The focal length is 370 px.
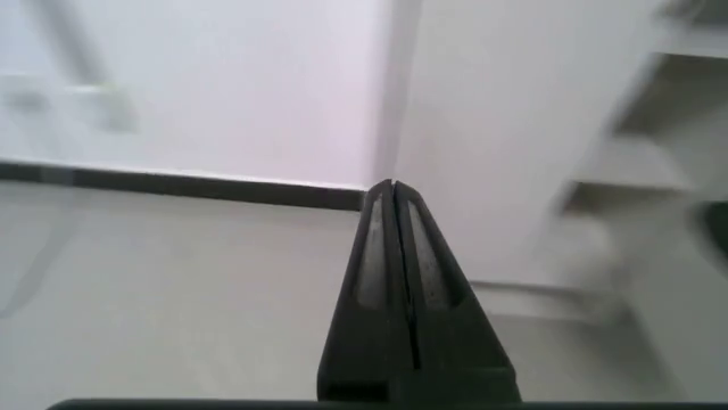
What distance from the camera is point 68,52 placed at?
0.56 meters

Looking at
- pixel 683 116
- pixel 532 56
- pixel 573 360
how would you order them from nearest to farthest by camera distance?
pixel 532 56
pixel 683 116
pixel 573 360

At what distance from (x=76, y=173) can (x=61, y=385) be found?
0.40 meters

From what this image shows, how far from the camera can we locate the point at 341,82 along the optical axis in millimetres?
580

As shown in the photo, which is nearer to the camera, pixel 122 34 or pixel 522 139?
pixel 522 139

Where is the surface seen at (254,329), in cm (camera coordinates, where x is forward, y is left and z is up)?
(62.1, 18.1, -20.3)

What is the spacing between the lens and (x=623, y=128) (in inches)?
22.09

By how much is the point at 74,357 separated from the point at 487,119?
2.302ft

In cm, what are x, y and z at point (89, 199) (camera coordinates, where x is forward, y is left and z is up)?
(76.1, 56.5, 1.9)

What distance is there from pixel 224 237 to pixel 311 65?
1.219ft

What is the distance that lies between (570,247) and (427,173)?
0.36 meters

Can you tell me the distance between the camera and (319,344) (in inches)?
24.01

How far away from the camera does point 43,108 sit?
0.64m

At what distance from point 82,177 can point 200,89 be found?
355 mm

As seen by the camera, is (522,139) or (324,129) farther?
(324,129)

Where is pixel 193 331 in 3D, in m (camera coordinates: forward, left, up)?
(0.614, 0.280, -0.205)

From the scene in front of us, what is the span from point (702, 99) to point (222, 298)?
0.76m

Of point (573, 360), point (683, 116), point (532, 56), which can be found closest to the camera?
point (532, 56)

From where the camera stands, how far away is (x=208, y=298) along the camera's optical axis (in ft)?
2.14

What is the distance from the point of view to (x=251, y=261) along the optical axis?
2.291 feet

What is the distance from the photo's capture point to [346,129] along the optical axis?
0.64 m

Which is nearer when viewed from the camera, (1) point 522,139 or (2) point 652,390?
(1) point 522,139

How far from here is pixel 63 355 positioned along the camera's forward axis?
0.58 meters
